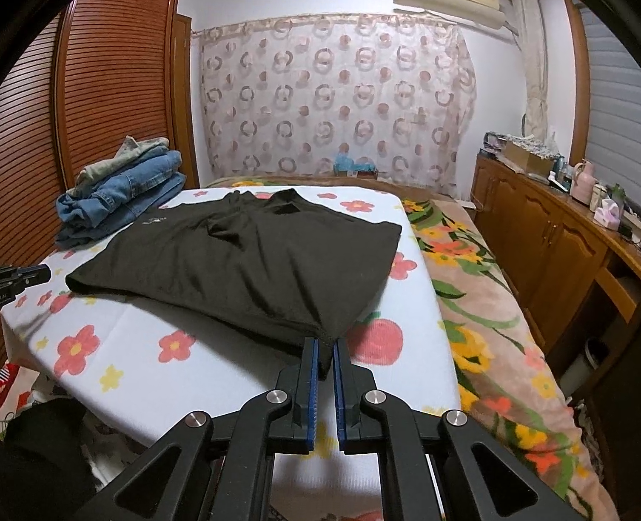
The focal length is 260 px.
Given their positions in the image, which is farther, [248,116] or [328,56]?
[248,116]

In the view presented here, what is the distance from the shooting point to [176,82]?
1.036 m

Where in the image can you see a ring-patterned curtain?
(335, 103)

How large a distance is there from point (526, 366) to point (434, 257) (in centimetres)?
45.1

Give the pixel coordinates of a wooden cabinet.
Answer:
[552,244]

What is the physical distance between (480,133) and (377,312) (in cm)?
215.7

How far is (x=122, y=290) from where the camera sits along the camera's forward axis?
231 millimetres

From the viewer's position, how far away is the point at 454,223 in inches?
41.04

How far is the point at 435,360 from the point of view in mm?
161

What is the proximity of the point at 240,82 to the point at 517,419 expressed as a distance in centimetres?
247.5

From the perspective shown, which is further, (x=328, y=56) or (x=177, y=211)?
(x=328, y=56)

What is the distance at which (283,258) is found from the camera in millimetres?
228

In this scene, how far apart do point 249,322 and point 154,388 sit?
8.3cm

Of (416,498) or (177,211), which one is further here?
(177,211)

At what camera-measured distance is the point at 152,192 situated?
1.376 ft

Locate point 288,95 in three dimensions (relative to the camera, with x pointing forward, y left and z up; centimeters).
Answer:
(179.0, 24.6, 129.4)

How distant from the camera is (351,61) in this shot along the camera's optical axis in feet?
5.192

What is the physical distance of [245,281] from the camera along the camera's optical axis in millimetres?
206

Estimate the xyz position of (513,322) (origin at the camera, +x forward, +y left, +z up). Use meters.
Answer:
(0.515, -0.471, -0.141)
